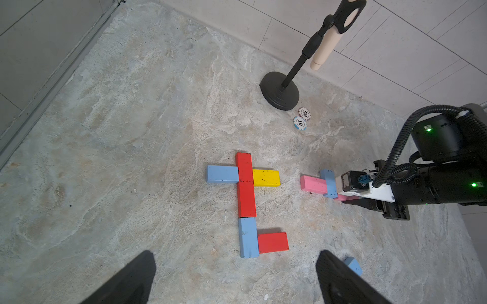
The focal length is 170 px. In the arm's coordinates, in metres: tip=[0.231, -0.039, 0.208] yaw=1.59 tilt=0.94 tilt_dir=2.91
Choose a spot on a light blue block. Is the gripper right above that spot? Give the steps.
Light blue block: pixel (247, 226)
Where the gripper would land: (195, 247)
Offset right in the picture ≈ 0.085 m
Offset up in the picture ≈ 0.029 m
Picture right, in the arm's axes = (cos(yaw), sin(yaw)) = (cos(1.59), sin(1.59)) = (-0.019, 1.000)
Picture up, in the arm's axes = (-sin(yaw), cos(yaw)) = (-1.000, -0.019)
Move = offset right × picture right + offset up × picture up = 0.085 × (-0.019, 1.000) + 0.029 × (-1.000, -0.019) = (-0.031, 0.084) m
Goal = tip + move = (0.231, -0.039) + (-0.031, 0.084) = (0.200, 0.045) m
Distance to move = √((-0.031)² + 0.084²) = 0.090 m
Lined up (within 0.02 m)? 0.090 ≥ 0.02, so no
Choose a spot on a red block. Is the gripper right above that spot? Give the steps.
Red block: pixel (273, 242)
Where the gripper would land: (195, 247)
Offset right in the picture ≈ 0.133 m
Offset up in the picture ≈ 0.005 m
Picture right, in the arm's axes = (cos(yaw), sin(yaw)) = (cos(1.59), sin(1.59)) = (-0.019, 1.000)
Picture up, in the arm's axes = (-sin(yaw), cos(yaw)) = (-1.000, -0.019)
Move = offset right × picture right + offset up × picture up = 0.133 × (-0.019, 1.000) + 0.005 × (-1.000, -0.019) = (-0.008, 0.133) m
Goal = tip + move = (0.231, -0.039) + (-0.008, 0.133) = (0.223, 0.094) m
Distance to move = √((-0.008)² + 0.133²) = 0.133 m
Lined up (within 0.02 m)? 0.133 ≥ 0.02, so no
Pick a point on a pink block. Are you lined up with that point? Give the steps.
Pink block: pixel (313, 185)
Where the gripper would land: (195, 247)
Offset right in the picture ≈ 0.242 m
Offset up in the picture ≈ 0.111 m
Picture right, in the arm's axes = (cos(yaw), sin(yaw)) = (cos(1.59), sin(1.59)) = (-0.019, 1.000)
Picture up, in the arm's axes = (-sin(yaw), cos(yaw)) = (-1.000, -0.019)
Move = offset right × picture right + offset up × picture up = 0.242 × (-0.019, 1.000) + 0.111 × (-1.000, -0.019) = (-0.116, 0.240) m
Goal = tip + move = (0.231, -0.039) + (-0.116, 0.240) = (0.115, 0.201) m
Distance to move = √((-0.116)² + 0.240²) = 0.267 m
Lined up (within 0.02 m)? 0.267 ≥ 0.02, so no
